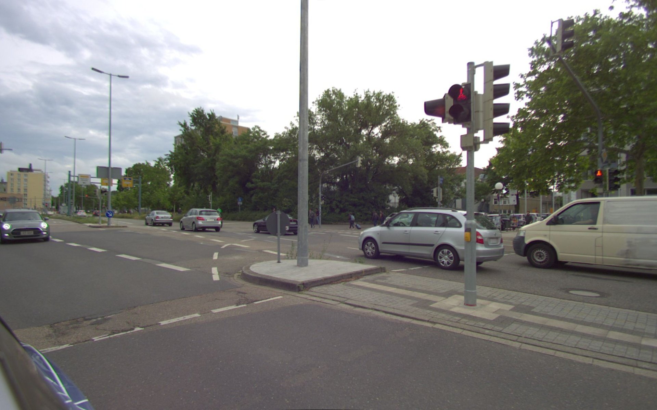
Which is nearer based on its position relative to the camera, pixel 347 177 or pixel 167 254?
pixel 167 254

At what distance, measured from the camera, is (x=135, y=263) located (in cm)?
972

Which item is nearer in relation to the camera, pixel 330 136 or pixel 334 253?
pixel 334 253

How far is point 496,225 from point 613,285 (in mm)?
2565

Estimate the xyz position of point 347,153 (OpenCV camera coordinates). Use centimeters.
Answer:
(246, -505, 3507)

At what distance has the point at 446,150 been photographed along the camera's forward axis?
158ft

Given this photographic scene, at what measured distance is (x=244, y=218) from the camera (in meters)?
43.5

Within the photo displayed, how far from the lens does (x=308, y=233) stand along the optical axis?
25.2 ft

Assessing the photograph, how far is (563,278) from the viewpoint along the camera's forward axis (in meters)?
8.09

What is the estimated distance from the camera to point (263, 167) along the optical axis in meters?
43.7

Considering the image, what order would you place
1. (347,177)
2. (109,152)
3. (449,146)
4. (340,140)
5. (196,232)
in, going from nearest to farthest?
(196,232) < (109,152) < (340,140) < (347,177) < (449,146)

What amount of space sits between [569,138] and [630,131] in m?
6.02

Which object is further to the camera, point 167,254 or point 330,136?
point 330,136

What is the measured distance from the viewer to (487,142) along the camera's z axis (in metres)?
4.83

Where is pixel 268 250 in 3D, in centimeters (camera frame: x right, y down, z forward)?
(-202, 168, 1247)

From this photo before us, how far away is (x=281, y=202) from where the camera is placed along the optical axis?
40278 mm

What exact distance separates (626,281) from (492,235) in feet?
11.1

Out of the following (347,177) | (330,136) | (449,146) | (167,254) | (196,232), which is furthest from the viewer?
(449,146)

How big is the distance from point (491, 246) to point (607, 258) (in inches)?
126

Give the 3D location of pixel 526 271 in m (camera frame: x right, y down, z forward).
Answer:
(5.27, 1.72, 8.87)

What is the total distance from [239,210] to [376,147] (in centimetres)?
2143

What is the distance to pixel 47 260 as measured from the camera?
1020 cm

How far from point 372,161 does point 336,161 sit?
6.22 m
